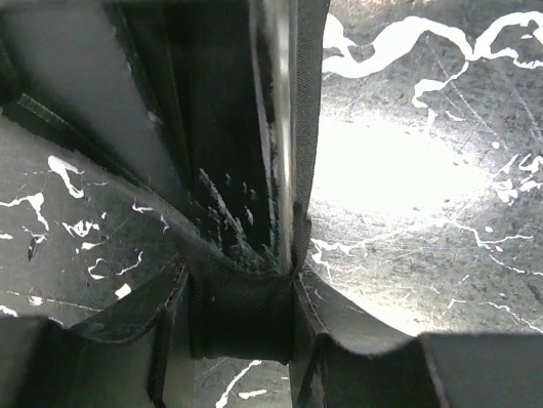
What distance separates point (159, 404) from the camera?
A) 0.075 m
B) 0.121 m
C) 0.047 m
A)
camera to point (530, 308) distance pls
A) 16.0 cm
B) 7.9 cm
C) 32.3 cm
A)
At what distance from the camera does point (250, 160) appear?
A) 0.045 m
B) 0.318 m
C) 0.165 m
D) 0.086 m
D)
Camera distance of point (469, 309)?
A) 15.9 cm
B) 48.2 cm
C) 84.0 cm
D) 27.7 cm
A)
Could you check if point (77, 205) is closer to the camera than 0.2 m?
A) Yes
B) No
A)
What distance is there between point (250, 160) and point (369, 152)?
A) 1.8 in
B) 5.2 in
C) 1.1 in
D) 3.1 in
D)
